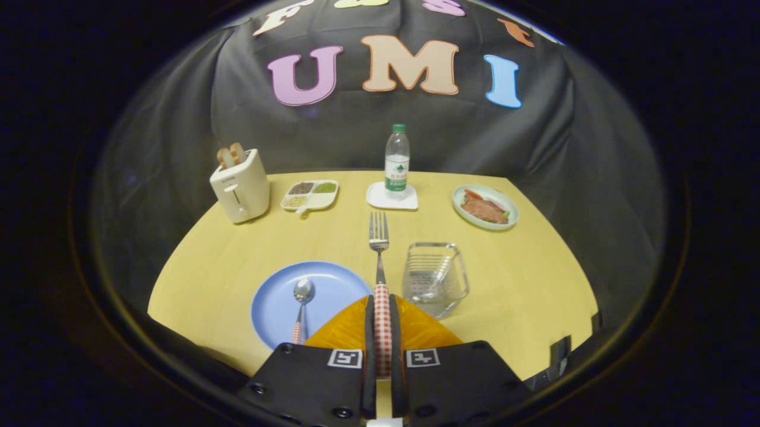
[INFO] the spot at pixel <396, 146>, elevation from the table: 17.0 cm.
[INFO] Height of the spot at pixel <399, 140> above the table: 18.7 cm.
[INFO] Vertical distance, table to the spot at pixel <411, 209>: 0.0 cm.
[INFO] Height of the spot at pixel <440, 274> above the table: 1.6 cm.
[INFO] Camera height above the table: 30.3 cm.
